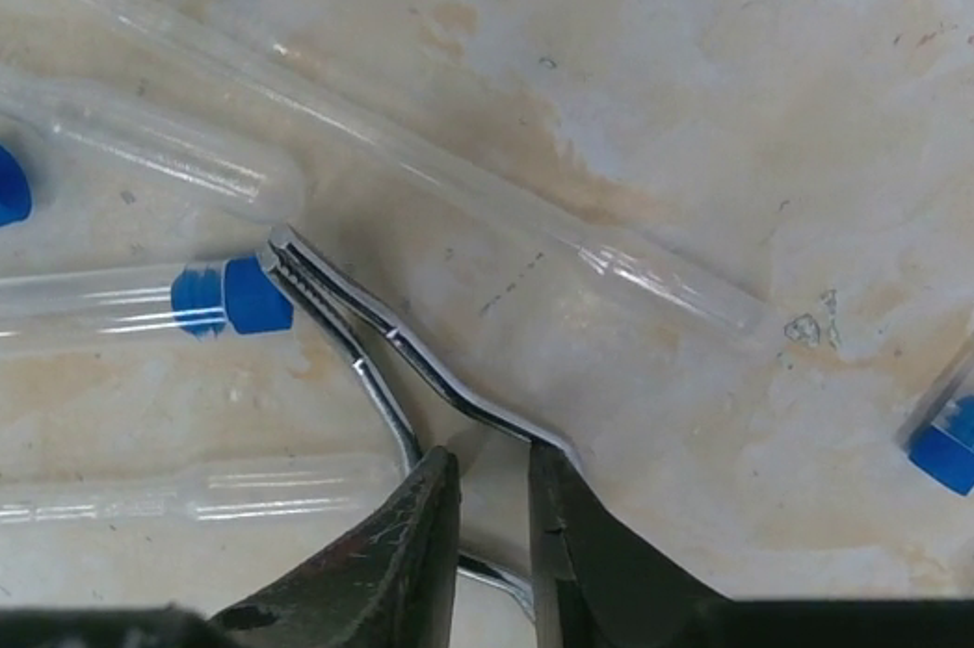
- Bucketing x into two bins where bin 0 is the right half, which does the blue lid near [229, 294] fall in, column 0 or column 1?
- Column 1
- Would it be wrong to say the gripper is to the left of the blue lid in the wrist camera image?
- Yes
